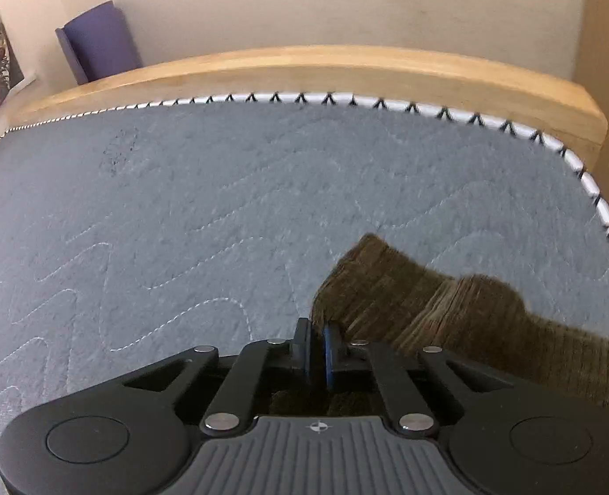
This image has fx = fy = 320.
* **the mattress at pixel (191, 199)–the spot at pixel (405, 136) distance:** 16.7 centimetres
* **camera range to the mattress at pixel (191, 199):** 23.4 centimetres
* **direct distance the spot at pixel (387, 227)–the spot at pixel (595, 225):** 14.5 centimetres
* **farther from lens, the spot at pixel (595, 225) or the spot at pixel (139, 23):** The spot at pixel (139, 23)
* **the spot at pixel (379, 206) camera depth:** 19.3 centimetres
